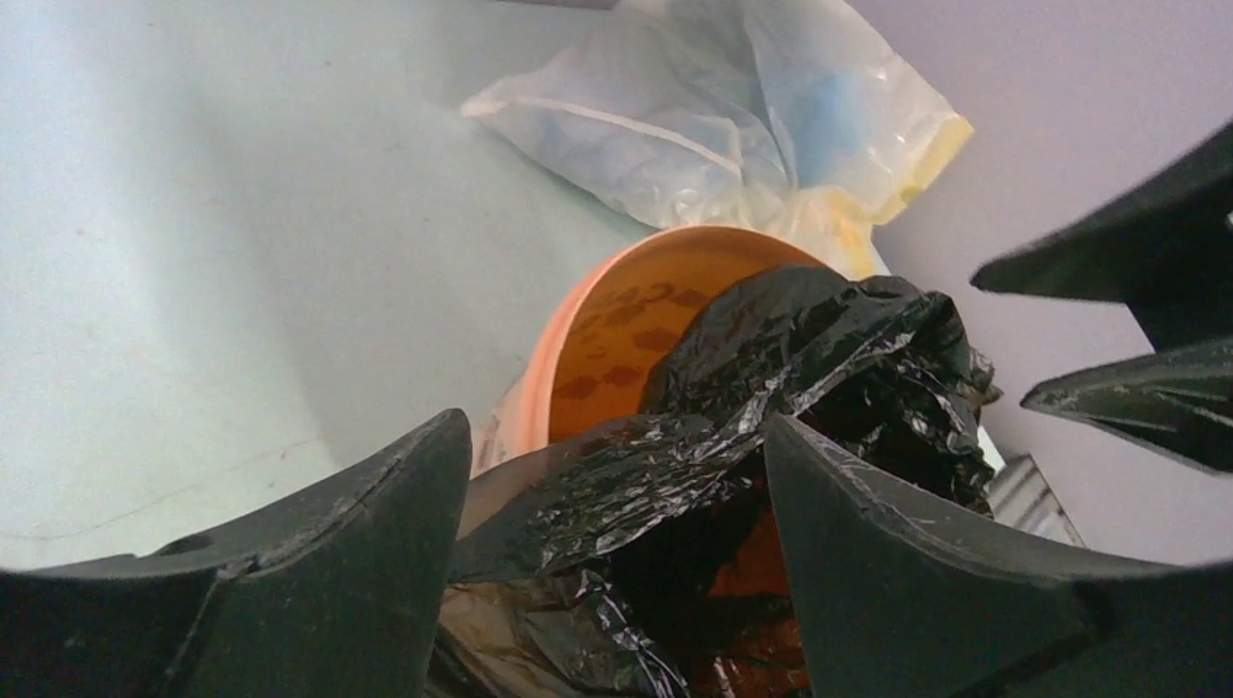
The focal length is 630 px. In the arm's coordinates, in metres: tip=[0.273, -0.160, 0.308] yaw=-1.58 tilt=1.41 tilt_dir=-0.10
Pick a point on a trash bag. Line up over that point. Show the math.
Trash bag: at (618, 596)
Spot straight below the gripper: (539, 479)
Offset right in the picture ≈ 0.031 m
Offset up in the picture ≈ -0.031 m
Picture right, in the arm's axes = (cos(yaw), sin(yaw)) = (cos(-1.58), sin(-1.58)) = (-0.009, -1.000)
Picture up, in the arm's axes = (-sin(yaw), cos(yaw)) = (1.000, -0.009)
Move = offset right × picture right + offset up × picture up = 0.031 × (-0.009, -1.000) + (-0.031) × (1.000, -0.009) = (-0.031, -0.031) m
Target = tip + move = (0.273, -0.160) + (-0.031, -0.031) = (0.242, -0.191) m
Length of the move = √((-0.031)² + (-0.031)²) = 0.044 m
Lined up already (within 0.02 m)? 0.044 ≥ 0.02, so no
